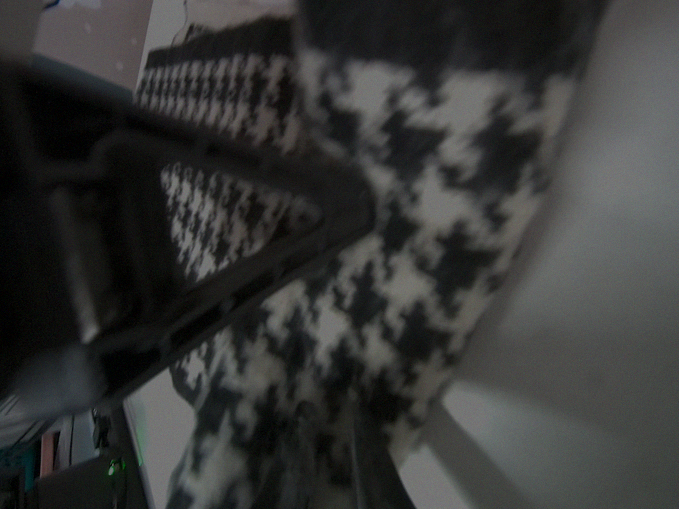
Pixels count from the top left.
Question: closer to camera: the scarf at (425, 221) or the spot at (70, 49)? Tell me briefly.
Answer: Looks like the scarf at (425, 221).

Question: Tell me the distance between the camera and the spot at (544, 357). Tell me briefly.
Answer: 7.9 cm or so.

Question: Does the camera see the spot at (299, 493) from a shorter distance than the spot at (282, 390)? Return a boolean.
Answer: true

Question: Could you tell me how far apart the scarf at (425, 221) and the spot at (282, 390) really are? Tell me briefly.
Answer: approx 8.0 cm

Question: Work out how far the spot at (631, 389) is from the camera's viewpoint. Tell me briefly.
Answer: Approximately 6.9 cm.

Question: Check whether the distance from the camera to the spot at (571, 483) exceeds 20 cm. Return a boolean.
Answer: false

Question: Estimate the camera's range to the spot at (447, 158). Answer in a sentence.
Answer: It's about 7.8 cm away.

